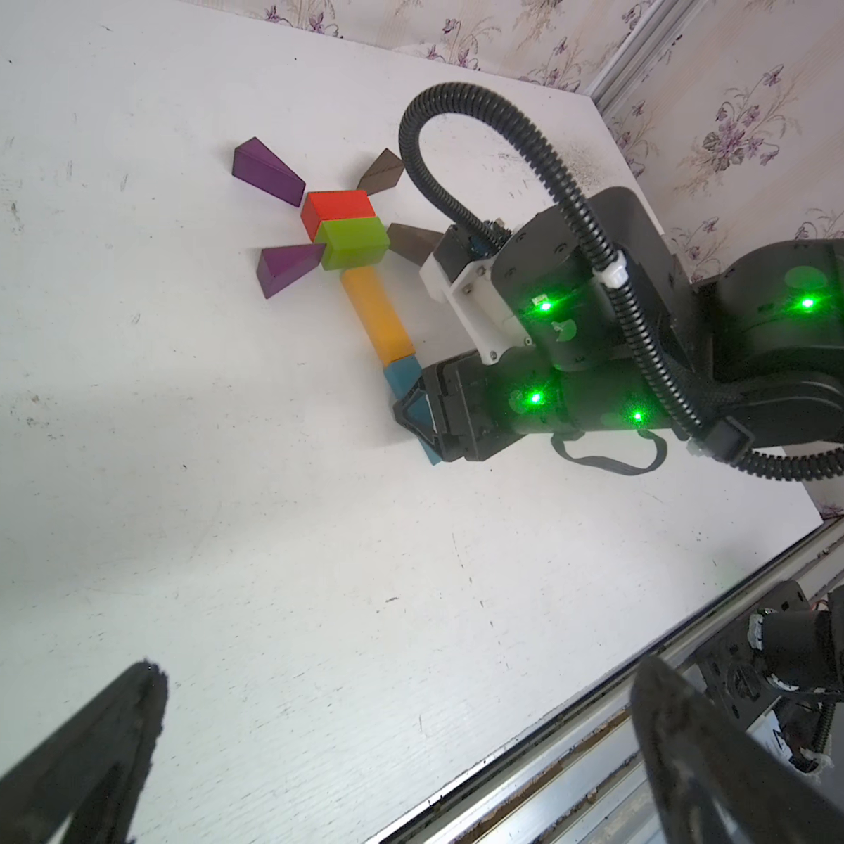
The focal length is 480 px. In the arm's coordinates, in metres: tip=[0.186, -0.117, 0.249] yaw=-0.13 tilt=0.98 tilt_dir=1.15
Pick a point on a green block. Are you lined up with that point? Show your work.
Green block: at (352, 245)
Going straight down, the gripper lands at: (245, 668)
Error right in the picture: about 0.045 m
Error up in the picture: about 0.312 m
Picture right, in the arm's axes = (cos(yaw), sin(yaw)) = (cos(-0.13), sin(-0.13)) = (0.992, -0.130)
Picture up, in the arm's axes = (-sin(yaw), cos(yaw)) = (0.130, 0.992)
Move = error right * picture right + error up * picture up = 0.045 * (0.992, -0.130) + 0.312 * (0.130, 0.992) = (0.085, 0.304) m
Target = tip + move = (0.186, -0.117) + (0.085, 0.304) = (0.271, 0.187) m
Length of the move = sqrt(0.085^2 + 0.304^2) = 0.316 m
Lined up (within 0.02 m)? 0.316 >= 0.02, so no
